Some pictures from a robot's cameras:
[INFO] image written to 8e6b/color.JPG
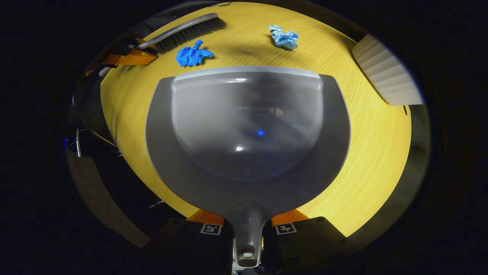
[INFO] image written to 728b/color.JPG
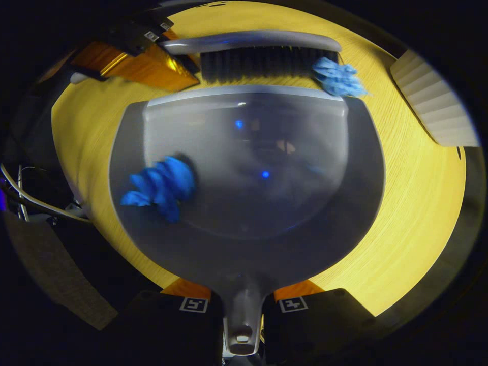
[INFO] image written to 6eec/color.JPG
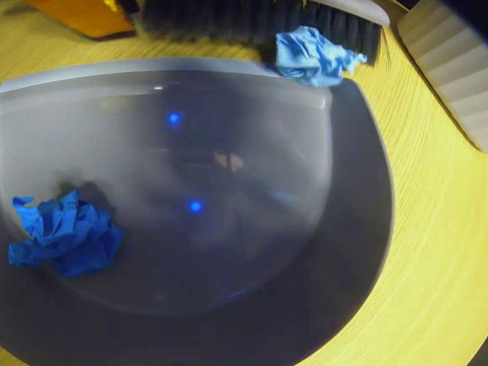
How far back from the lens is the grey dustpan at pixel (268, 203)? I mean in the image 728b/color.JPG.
~14.3 cm
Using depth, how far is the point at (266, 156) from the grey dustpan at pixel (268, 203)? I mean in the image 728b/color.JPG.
~4.8 cm
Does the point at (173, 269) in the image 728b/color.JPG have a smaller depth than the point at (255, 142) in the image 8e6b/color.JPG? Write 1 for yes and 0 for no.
1
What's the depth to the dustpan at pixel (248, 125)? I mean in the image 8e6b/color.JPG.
~13.4 cm
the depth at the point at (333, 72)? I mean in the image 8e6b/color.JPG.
~12.9 cm
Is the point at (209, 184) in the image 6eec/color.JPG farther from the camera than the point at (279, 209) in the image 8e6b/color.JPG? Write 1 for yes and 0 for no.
1
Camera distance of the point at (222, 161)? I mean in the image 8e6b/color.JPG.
~13.8 cm
